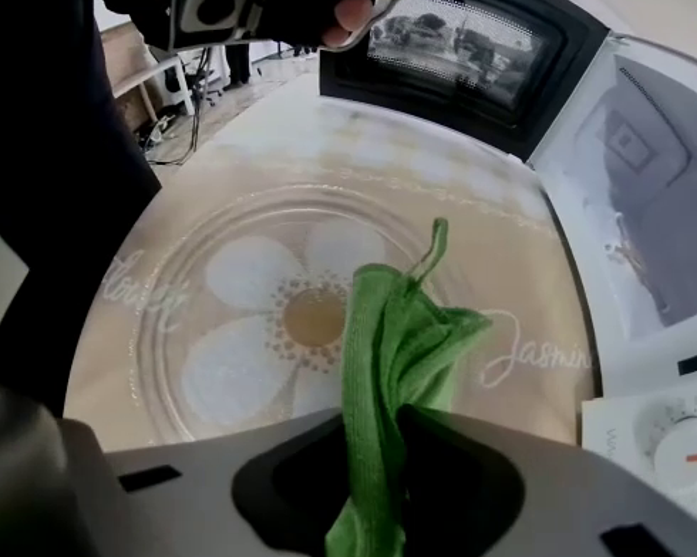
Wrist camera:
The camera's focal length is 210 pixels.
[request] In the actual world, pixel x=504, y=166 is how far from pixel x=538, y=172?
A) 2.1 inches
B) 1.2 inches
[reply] A
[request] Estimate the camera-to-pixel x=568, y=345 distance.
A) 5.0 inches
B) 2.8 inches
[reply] A
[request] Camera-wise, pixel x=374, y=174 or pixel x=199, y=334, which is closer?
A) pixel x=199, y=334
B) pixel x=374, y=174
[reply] A
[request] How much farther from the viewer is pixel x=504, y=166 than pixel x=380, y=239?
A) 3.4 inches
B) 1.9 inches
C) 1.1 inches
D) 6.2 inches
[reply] A
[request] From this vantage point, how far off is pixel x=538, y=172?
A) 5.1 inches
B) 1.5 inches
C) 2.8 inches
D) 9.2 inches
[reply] D
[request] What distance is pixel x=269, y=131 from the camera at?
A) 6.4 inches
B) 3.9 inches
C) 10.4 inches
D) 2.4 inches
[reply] C
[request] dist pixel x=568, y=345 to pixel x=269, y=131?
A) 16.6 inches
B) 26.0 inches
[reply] A
